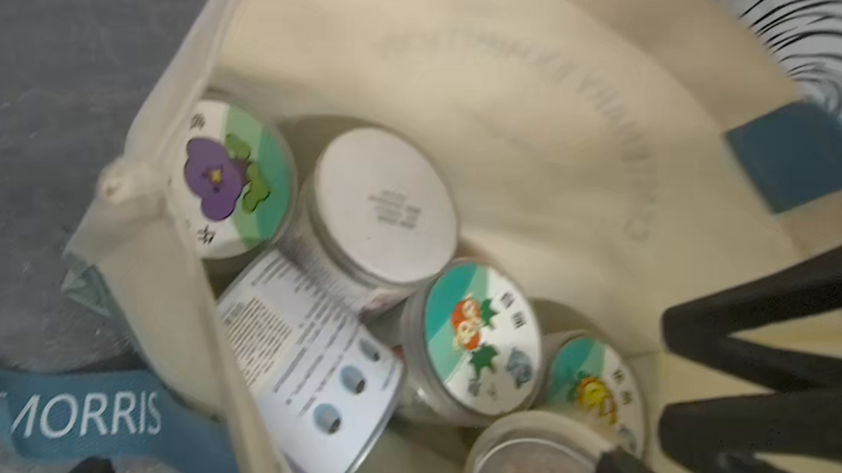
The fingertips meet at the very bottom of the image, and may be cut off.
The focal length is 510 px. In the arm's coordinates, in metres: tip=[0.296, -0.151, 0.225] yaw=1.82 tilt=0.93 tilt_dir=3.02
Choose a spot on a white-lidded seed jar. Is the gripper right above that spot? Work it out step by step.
White-lidded seed jar: at (372, 231)
Going straight down, the gripper lands at: (176, 425)
Offset right in the picture ≈ 0.067 m
Offset up in the picture ≈ 0.083 m
Picture right, in the arm's axes = (cos(yaw), sin(yaw)) = (cos(1.82), sin(1.82)) = (-0.247, 0.969)
Picture up, in the arm's axes = (-sin(yaw), cos(yaw)) = (-0.969, -0.247)
Move = offset right * picture right + offset up * picture up = 0.067 * (-0.247, 0.969) + 0.083 * (-0.969, -0.247) = (-0.097, 0.044) m
New position = tip + move = (0.296, -0.151) + (-0.097, 0.044) = (0.199, -0.107) m
Distance to move = sqrt((-0.097)^2 + 0.044^2) = 0.107 m
Lined up (within 0.02 m)? 0.107 >= 0.02, so no
